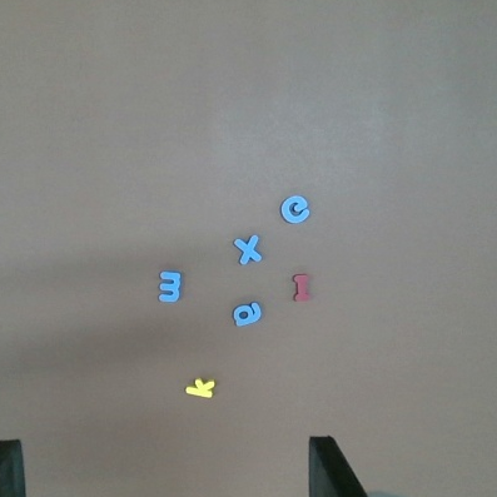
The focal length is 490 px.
From the wrist camera, does the curled blue letter at (x=248, y=313) show up left or right of the gripper?
Answer: Right.
How much more forward travel do the fingers need to be level with the curled blue letter at (x=248, y=313) (cm)?
Answer: ~42.5 cm.
